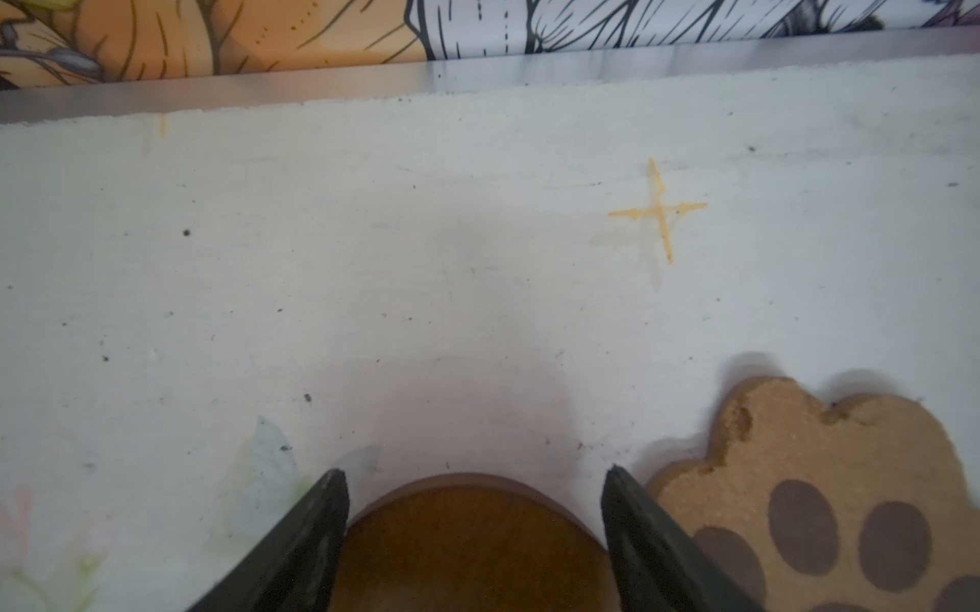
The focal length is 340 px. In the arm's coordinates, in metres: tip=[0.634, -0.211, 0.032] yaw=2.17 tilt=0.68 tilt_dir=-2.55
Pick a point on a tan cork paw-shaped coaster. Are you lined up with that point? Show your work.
Tan cork paw-shaped coaster: pixel (822, 502)
Going straight down, the gripper lands at: (474, 479)
Gap right in the image ~ 0.104 m
Gap up in the image ~ -0.006 m
Image right, in the arm's axes = (cos(yaw), sin(yaw)) = (cos(2.17), sin(2.17)) = (-0.564, 0.826)
Image up, in the arm's axes = (-sin(yaw), cos(yaw)) = (-0.826, -0.564)
Move = gap right * image right + gap up * image up = 0.104 * (-0.564, 0.826) + (-0.006) * (-0.826, -0.564) = (-0.054, 0.089) m
Goal = tip + move = (0.634, -0.211) + (-0.054, 0.089) = (0.580, -0.122) m
Distance to move = sqrt((-0.054)**2 + 0.089**2) = 0.104 m
Lined up (within 0.02 m)? 0.104 >= 0.02, so no
